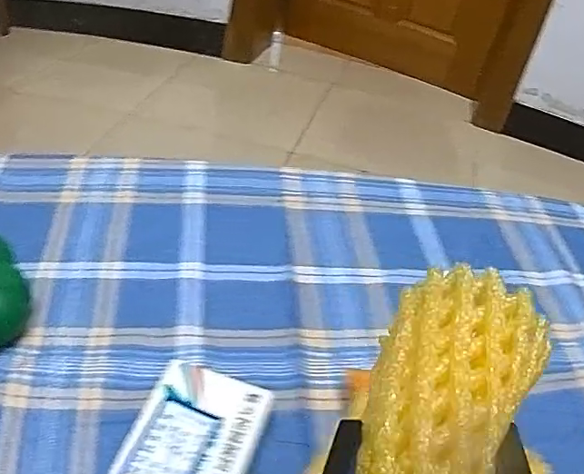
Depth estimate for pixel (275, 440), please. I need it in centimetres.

24.0 cm

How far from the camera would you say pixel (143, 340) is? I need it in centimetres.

27.5 cm

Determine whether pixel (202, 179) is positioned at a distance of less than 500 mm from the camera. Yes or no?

Yes

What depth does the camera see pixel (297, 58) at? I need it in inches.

77.9 in

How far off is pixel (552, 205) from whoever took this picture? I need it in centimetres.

42.2 cm

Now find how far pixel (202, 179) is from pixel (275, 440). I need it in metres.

0.201 m

